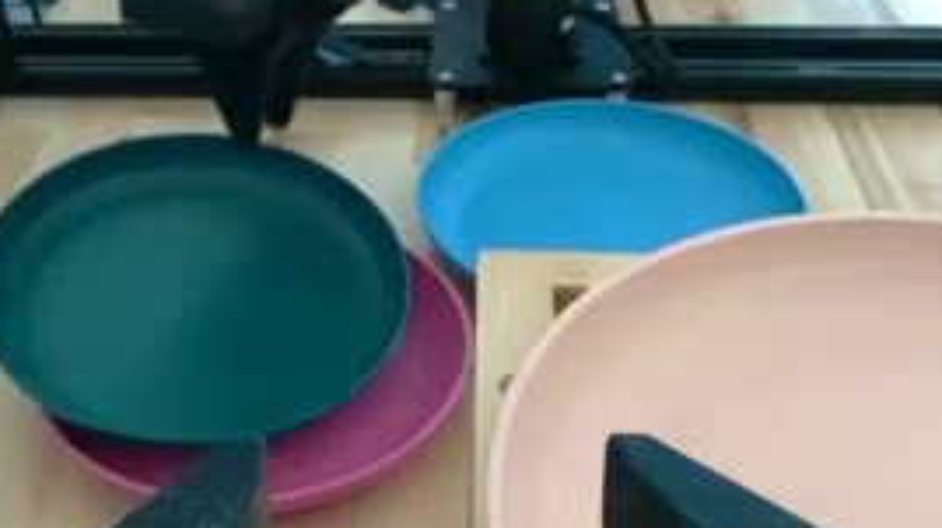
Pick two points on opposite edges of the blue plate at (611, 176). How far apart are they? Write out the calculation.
Actual span ≈ 18.9 cm
Edge pixels: (420, 199), (771, 154)
Span in pixels = √((771 - 420)² + (199 - 154)²) = 354 px
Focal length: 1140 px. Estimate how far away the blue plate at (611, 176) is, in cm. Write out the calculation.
Depth = focal length · actual span / span in pixels = 1140 · 18.9 / 354 = 60.9 cm
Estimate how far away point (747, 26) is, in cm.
76.5
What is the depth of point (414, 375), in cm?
51.5
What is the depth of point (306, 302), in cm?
53.5
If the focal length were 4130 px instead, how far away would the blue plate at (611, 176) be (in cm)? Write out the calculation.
Depth = focal length · actual span / span in pixels = 4130 · 18.9 / 354 = 220.5 cm
